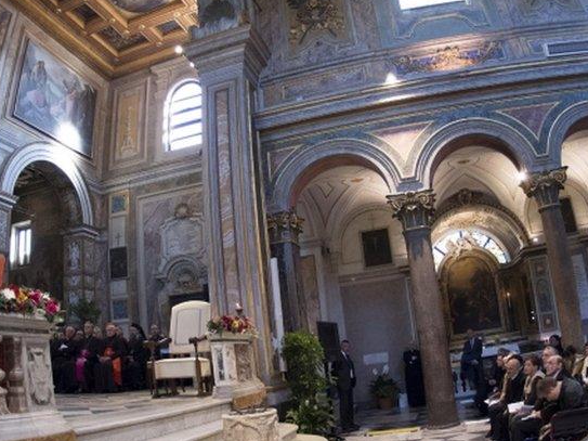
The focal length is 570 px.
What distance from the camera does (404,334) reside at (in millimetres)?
15395

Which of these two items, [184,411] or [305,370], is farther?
[305,370]

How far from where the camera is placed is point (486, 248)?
1805 centimetres

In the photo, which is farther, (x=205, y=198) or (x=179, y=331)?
(x=205, y=198)

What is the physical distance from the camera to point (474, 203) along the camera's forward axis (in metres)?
16.8

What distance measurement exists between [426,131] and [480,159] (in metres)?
4.83

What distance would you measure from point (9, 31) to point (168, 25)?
3681mm

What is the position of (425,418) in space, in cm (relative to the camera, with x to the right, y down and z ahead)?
(261, 395, 1095)

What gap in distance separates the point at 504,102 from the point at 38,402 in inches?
377

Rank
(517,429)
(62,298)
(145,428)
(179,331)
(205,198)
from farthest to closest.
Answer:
(62,298), (205,198), (179,331), (517,429), (145,428)

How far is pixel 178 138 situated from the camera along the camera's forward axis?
15.2 m

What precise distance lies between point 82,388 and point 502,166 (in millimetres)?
11255

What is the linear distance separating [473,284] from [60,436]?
633 inches

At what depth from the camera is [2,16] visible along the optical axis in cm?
1316

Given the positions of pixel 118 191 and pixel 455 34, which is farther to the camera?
pixel 118 191

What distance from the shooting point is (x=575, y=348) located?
909cm

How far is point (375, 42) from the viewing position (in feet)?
38.1

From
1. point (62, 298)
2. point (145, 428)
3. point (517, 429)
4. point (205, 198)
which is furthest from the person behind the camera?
point (62, 298)

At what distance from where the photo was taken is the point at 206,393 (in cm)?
740

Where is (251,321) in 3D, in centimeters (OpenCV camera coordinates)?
(-66, 162, 918)

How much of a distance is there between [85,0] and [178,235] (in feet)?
19.0

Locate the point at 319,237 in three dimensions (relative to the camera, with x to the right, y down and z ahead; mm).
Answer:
(724, 477, 15322)

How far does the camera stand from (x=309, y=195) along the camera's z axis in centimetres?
1472
